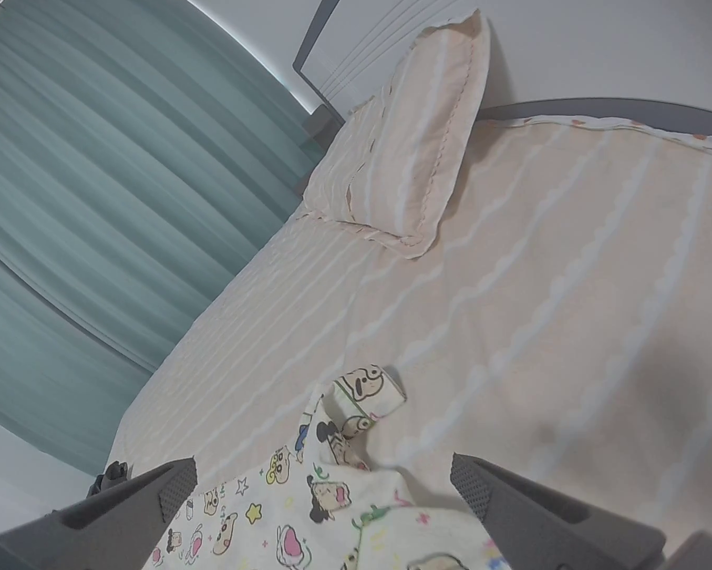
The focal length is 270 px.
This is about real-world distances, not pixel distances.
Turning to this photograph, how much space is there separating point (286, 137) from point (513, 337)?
153.0 cm

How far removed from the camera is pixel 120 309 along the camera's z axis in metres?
1.21

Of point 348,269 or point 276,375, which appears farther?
point 348,269

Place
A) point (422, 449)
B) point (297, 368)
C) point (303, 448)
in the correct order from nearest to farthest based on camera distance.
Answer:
point (422, 449) → point (303, 448) → point (297, 368)

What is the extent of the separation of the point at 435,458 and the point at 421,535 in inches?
2.48

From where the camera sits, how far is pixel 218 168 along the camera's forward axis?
1259 mm

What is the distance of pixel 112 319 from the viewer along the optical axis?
1203 millimetres

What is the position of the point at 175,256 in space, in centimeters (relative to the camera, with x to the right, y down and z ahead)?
(-96.3, -18.4, 128.0)

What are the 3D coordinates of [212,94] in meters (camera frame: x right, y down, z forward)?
(-0.686, -1.004, 1.141)

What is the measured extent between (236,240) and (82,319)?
1.07 metres

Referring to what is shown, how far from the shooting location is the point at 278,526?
0.20 m

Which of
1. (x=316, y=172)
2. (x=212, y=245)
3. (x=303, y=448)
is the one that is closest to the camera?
(x=303, y=448)

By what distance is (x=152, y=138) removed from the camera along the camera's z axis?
3.487ft

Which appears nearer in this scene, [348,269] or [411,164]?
[411,164]

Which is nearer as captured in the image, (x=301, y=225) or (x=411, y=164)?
(x=411, y=164)

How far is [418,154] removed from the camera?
0.41m

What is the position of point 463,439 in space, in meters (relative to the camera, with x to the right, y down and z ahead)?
(0.085, 0.113, 0.181)

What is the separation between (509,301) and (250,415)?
379 millimetres

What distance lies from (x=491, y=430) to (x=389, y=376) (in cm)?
10.1

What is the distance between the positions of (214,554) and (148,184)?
153.0cm

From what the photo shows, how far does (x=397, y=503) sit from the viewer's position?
0.496 feet

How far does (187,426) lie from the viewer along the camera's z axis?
19.06 inches

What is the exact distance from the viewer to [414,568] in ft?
0.36
